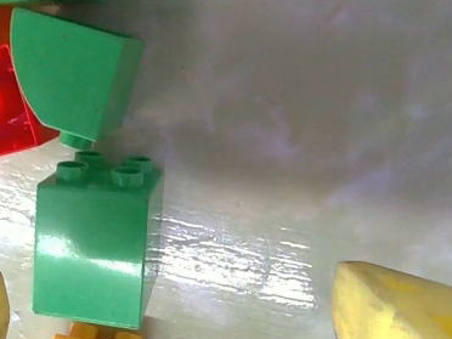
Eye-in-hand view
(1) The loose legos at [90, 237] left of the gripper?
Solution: yes
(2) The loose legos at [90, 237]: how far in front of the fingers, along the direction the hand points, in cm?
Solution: 3.3 centimeters from the fingertips.
